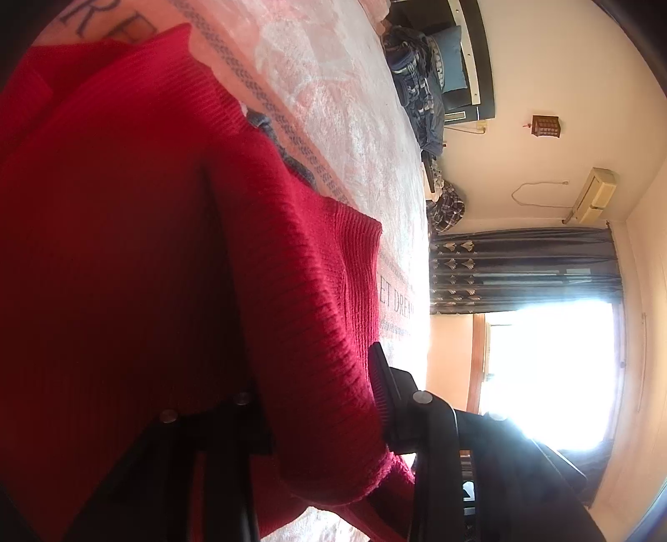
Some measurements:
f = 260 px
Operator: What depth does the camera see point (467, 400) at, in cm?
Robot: roughly 212.6 centimeters
